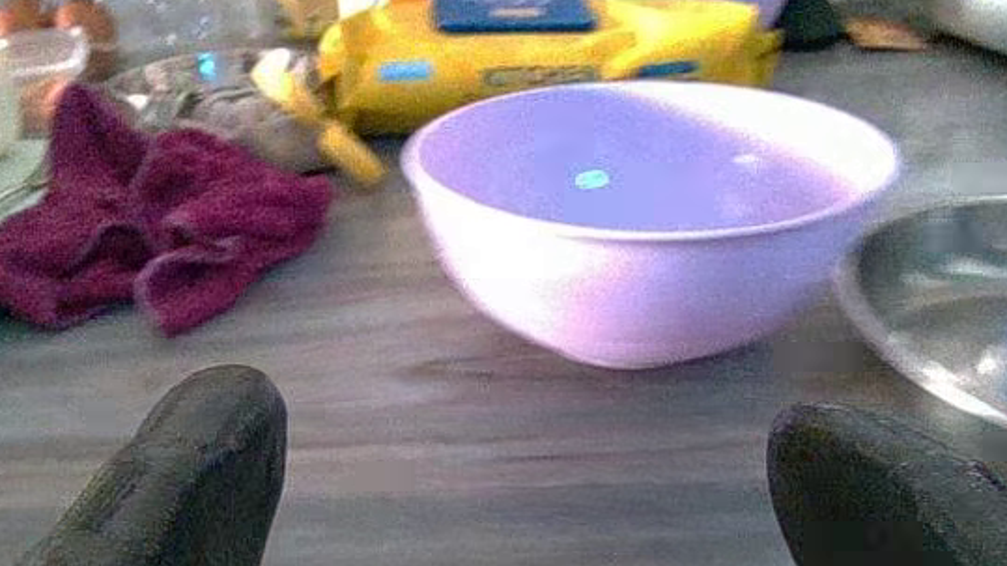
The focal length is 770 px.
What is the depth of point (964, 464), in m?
0.076
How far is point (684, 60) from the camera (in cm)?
40.3
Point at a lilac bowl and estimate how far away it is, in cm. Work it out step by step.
Position in the image: (580, 260)
Endpoints: (426, 225), (862, 225)
Size in pixels = 862 - 426 = 436 px
Actual size ≈ 11.5 cm
Depth = focal length · actual size / size in pixels = 770 · 11.5 / 436 = 20.3 cm
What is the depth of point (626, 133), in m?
0.283
